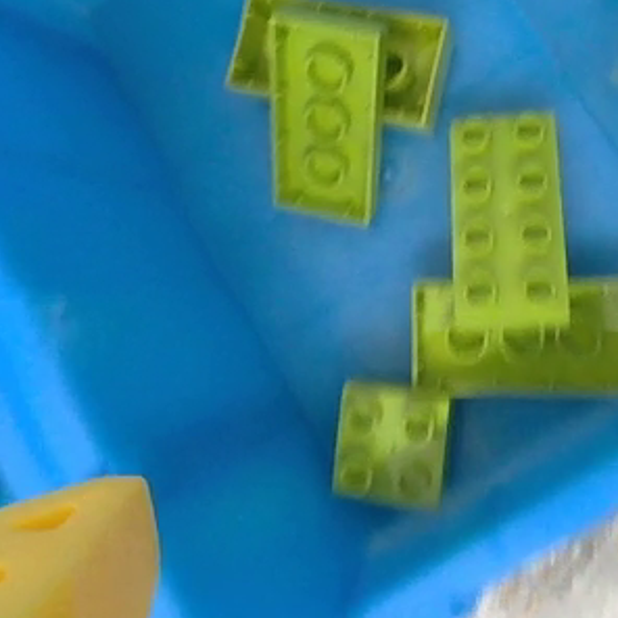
Operator: What's the yellow-green two-by-four studded plastic brick at pixel column 508, row 245's width? In cm, please. Answer in JSON.
Robot: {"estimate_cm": 3.1}
Operator: camera to the longer green brick at pixel column 581, row 360 distance pls
In cm, please. Answer in JSON.
Robot: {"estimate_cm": 23.1}
Operator: How far away does the yellow-green two-by-four studded plastic brick at pixel column 508, row 245 sit from the point where this was shot? In cm, please. Answer in JSON.
Robot: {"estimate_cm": 23.3}
Operator: If you measured straight from the longer green brick at pixel column 581, row 360 to the yellow-green two-by-four studded plastic brick at pixel column 508, row 245 with a ruler, what would you get? In cm, please. Answer in JSON.
Robot: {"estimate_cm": 3.8}
Operator: Work out how long the yellow-green two-by-four studded plastic brick at pixel column 508, row 245 is. In cm, please. Answer in JSON.
Robot: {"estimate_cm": 6.2}
